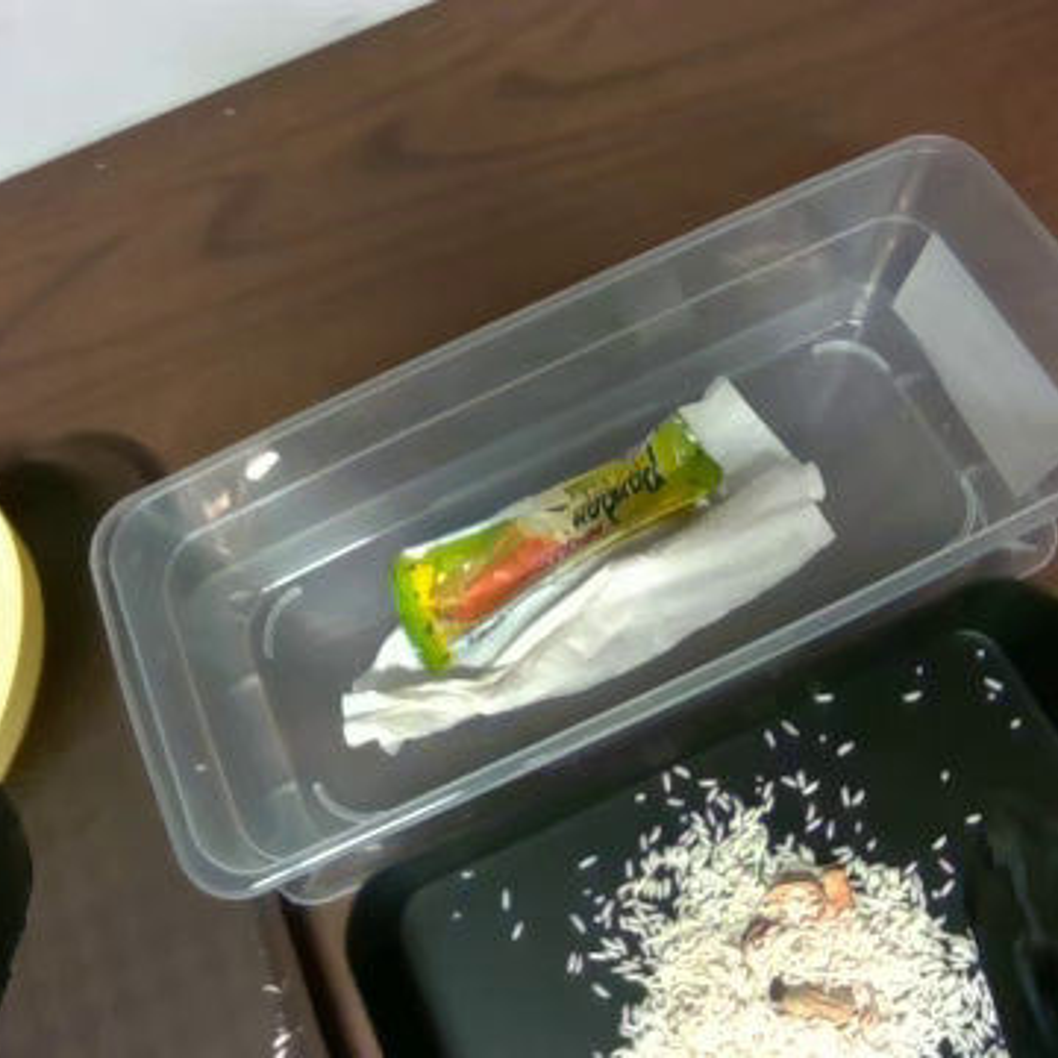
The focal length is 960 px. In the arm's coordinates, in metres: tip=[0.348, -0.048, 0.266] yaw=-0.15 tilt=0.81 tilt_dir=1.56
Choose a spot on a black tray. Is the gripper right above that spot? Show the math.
Black tray: pixel (471, 988)
Where the gripper would land: (596, 893)
Error right in the image ≈ -0.046 m
Error up in the image ≈ -0.032 m
Image right, in the arm's axes = (cos(yaw), sin(yaw)) = (cos(-0.15), sin(-0.15)) = (0.989, -0.149)
Image up, in the arm's axes = (-sin(yaw), cos(yaw)) = (0.149, 0.989)
Move = error right × image right + error up × image up = -0.046 × (0.989, -0.149) + (-0.032) × (0.149, 0.989) = (-0.050, -0.025) m
Goal = tip + move = (0.348, -0.048) + (-0.050, -0.025) = (0.298, -0.073) m
Length of the move = √((-0.050)² + (-0.025)²) = 0.056 m
Lined up (within 0.02 m)? 0.056 ≥ 0.02, so no
